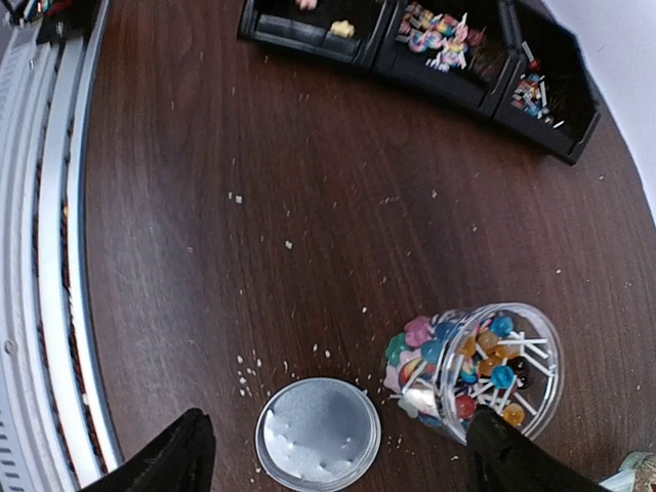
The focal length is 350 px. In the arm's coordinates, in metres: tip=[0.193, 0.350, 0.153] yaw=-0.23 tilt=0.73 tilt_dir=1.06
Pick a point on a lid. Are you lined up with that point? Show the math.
Lid: pixel (318, 433)
Spot straight below the gripper: (290, 380)
Gap right in the image: about 0.019 m
Gap up in the image: about -0.040 m
Image right, in the arm's axes = (cos(yaw), sin(yaw)) = (cos(-0.23), sin(-0.23)) = (0.974, -0.228)
Image up, in the arm's axes = (-sin(yaw), cos(yaw)) = (0.228, 0.974)
Move = gap right * image right + gap up * image up = 0.019 * (0.974, -0.228) + (-0.040) * (0.228, 0.974) = (0.009, -0.043) m
Target = tip + move = (0.193, 0.350) + (0.009, -0.043) = (0.202, 0.307) m
Length of the move = sqrt(0.009^2 + (-0.043)^2) = 0.044 m
Lined up (within 0.02 m)? 0.044 >= 0.02, so no
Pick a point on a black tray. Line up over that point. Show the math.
Black tray: pixel (274, 23)
Spot straight below the gripper: (290, 380)
Gap right in the image: about -0.027 m
Gap up in the image: about 0.275 m
Image right, in the arm's axes = (cos(yaw), sin(yaw)) = (cos(-0.23), sin(-0.23)) = (0.974, -0.228)
Image up, in the arm's axes = (-sin(yaw), cos(yaw)) = (0.228, 0.974)
Move = gap right * image right + gap up * image up = -0.027 * (0.974, -0.228) + 0.275 * (0.228, 0.974) = (0.036, 0.274) m
Target = tip + move = (0.193, 0.350) + (0.036, 0.274) = (0.229, 0.624) m
Length of the move = sqrt(0.036^2 + 0.274^2) = 0.276 m
Lined up before moving (within 0.02 m)? 0.276 >= 0.02, so no
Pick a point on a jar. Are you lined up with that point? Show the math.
Jar: pixel (456, 361)
Spot straight below the gripper: (290, 380)
Gap right in the image: about 0.079 m
Gap up in the image: about 0.013 m
Image right, in the arm's axes = (cos(yaw), sin(yaw)) = (cos(-0.23), sin(-0.23)) = (0.974, -0.228)
Image up, in the arm's axes = (-sin(yaw), cos(yaw)) = (0.228, 0.974)
Move = gap right * image right + gap up * image up = 0.079 * (0.974, -0.228) + 0.013 * (0.228, 0.974) = (0.080, -0.005) m
Target = tip + move = (0.193, 0.350) + (0.080, -0.005) = (0.273, 0.345) m
Length of the move = sqrt(0.080^2 + (-0.005)^2) = 0.080 m
Lined up (within 0.02 m)? 0.080 >= 0.02, so no
